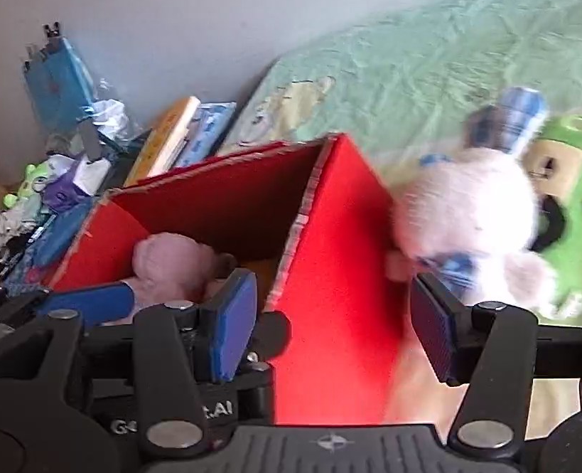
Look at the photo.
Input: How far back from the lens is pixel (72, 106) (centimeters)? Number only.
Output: 100.1
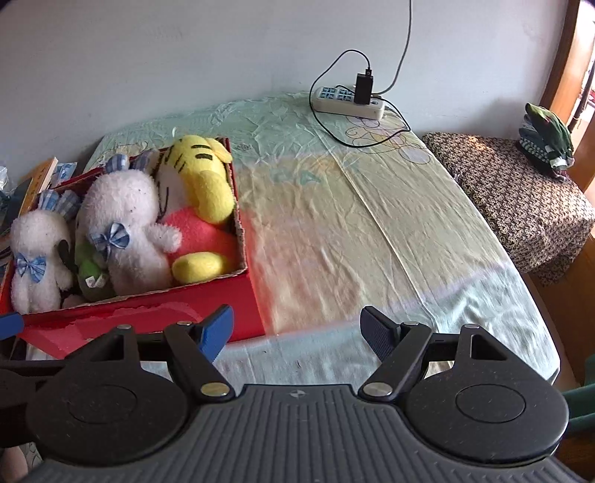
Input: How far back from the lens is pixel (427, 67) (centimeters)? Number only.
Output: 63.7
